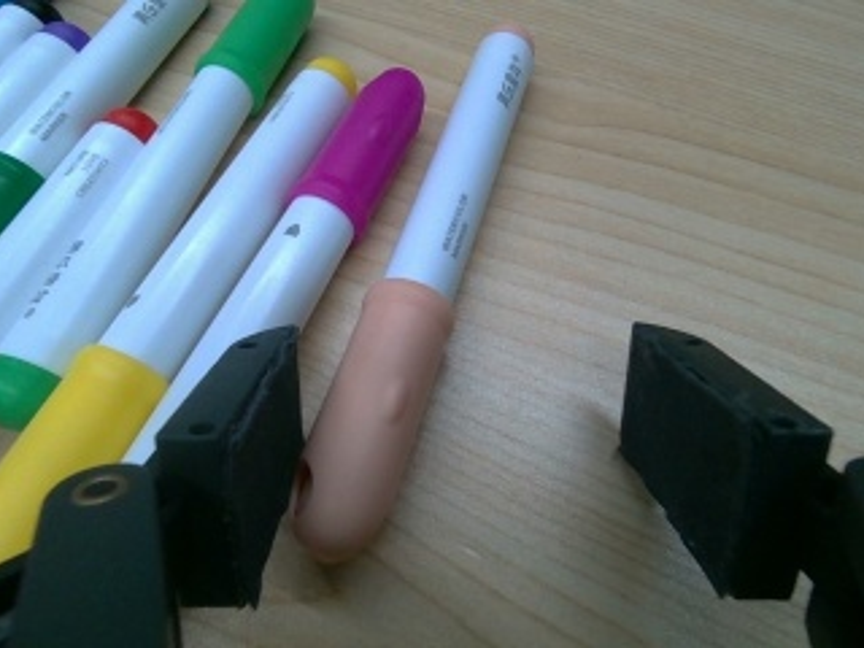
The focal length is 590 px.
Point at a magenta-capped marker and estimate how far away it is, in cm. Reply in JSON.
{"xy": [346, 179], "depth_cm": 12.3}
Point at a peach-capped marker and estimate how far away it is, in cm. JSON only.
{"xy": [363, 438], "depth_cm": 9.4}
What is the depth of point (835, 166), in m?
0.145
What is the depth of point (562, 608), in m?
0.094
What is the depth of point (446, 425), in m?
0.110
